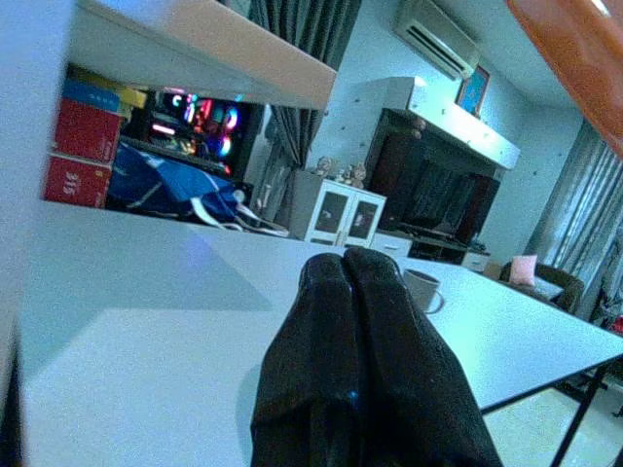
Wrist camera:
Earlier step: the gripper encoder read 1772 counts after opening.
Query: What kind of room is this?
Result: A living room
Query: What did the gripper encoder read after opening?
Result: The gripper encoder read 1772 counts after opening.
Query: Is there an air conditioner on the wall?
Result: Yes, there is.
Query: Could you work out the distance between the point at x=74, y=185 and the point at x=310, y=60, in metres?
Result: My estimate is 0.575 m.
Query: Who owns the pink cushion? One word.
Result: Unknown
